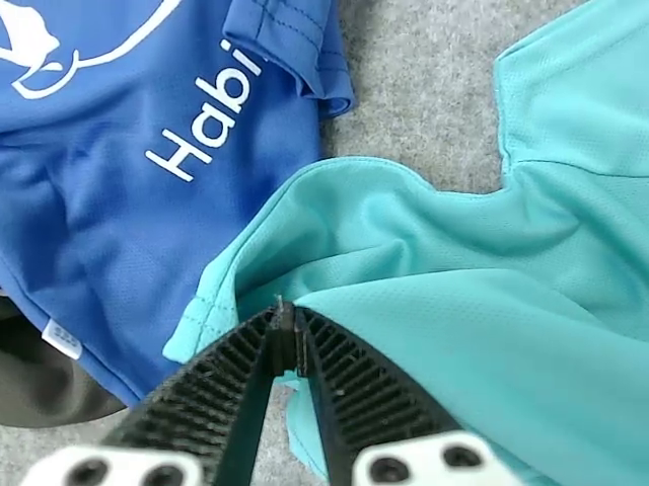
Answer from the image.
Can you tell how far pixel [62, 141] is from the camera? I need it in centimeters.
About 17.4cm
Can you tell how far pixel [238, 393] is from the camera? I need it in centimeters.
About 9.5cm
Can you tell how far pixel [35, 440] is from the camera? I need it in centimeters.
About 20.6cm
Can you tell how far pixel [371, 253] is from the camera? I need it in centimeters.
About 16.5cm
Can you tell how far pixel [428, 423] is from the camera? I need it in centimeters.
About 8.6cm
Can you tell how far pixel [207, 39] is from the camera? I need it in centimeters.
About 15.9cm
